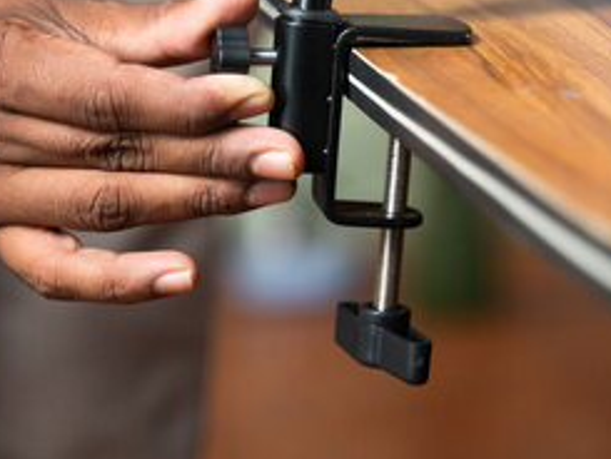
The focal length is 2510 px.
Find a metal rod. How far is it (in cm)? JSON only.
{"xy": [392, 235], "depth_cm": 85.3}
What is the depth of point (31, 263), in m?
0.89
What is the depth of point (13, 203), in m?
0.88
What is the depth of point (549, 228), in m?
0.69
